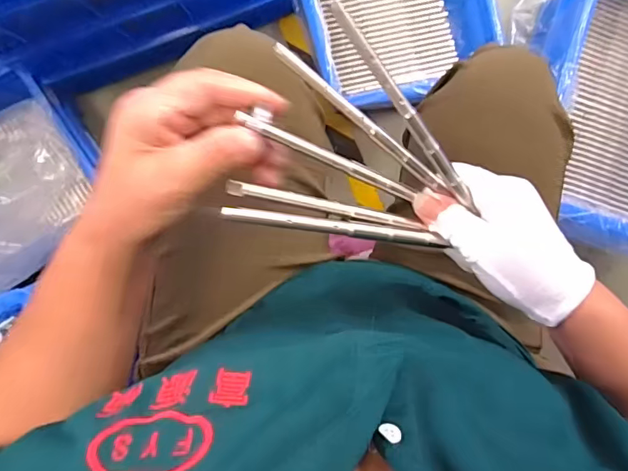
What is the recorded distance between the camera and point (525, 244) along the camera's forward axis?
0.938 ft

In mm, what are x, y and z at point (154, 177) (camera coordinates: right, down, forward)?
(-85, -33, 280)

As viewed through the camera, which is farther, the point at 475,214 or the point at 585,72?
the point at 585,72

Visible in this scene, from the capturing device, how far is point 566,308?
277mm

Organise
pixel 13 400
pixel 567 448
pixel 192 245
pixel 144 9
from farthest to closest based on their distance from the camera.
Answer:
pixel 144 9
pixel 192 245
pixel 13 400
pixel 567 448

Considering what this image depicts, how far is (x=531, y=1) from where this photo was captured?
74.6 cm

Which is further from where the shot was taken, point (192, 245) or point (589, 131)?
point (589, 131)

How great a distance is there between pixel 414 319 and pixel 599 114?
617mm

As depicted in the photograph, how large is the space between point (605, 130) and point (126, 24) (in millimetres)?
742

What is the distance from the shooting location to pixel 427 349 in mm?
258

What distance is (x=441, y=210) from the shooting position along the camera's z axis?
29.9cm

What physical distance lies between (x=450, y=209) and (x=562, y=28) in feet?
1.88

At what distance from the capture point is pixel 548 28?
2.347 ft

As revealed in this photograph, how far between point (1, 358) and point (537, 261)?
0.34 metres

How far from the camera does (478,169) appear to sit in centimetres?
30.2

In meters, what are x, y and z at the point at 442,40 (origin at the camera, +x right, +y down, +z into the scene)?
(0.222, -0.335, 0.776)

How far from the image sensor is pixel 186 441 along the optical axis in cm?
22.8

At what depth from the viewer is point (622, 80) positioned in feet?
2.27

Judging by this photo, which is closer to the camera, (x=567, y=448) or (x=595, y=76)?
(x=567, y=448)

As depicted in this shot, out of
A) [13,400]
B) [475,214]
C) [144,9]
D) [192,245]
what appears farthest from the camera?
[144,9]

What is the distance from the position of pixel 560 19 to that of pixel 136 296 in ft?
2.37

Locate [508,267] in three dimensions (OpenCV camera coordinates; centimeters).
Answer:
(11.9, 1.9, 28.1)

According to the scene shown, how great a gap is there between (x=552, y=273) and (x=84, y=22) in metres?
0.65
